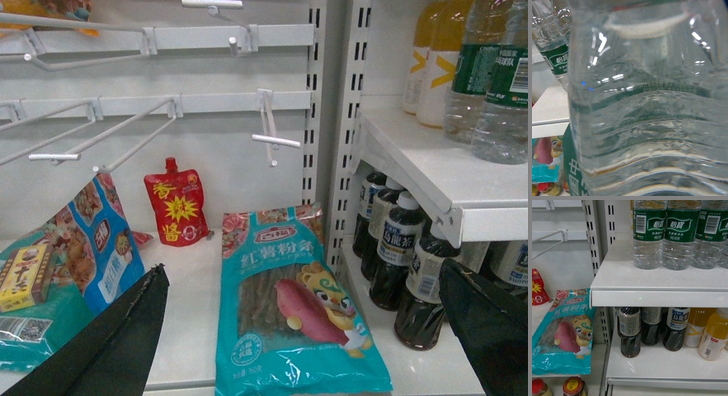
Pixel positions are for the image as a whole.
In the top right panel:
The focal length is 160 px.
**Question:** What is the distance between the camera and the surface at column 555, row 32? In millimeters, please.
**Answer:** It's about 321 mm away.

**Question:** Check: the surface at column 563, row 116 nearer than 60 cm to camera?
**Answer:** Yes

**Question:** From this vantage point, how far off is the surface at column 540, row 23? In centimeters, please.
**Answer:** 30.8 cm from the camera.

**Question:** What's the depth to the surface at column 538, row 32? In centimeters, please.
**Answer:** It's roughly 31.5 cm from the lens.

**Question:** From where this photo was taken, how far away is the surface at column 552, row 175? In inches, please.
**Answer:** Roughly 19.8 in from the viewpoint.

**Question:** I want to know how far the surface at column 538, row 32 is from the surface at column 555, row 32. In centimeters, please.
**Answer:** Straight line: 2.9 cm.

